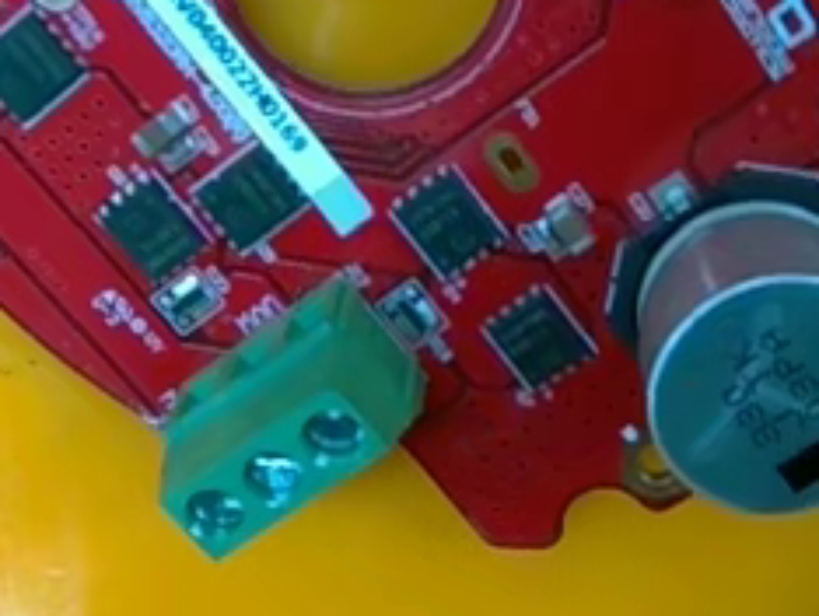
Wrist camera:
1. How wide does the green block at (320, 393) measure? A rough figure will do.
It measures about 2cm.
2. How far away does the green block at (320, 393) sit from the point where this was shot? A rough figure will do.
Roughly 9cm from the viewpoint.
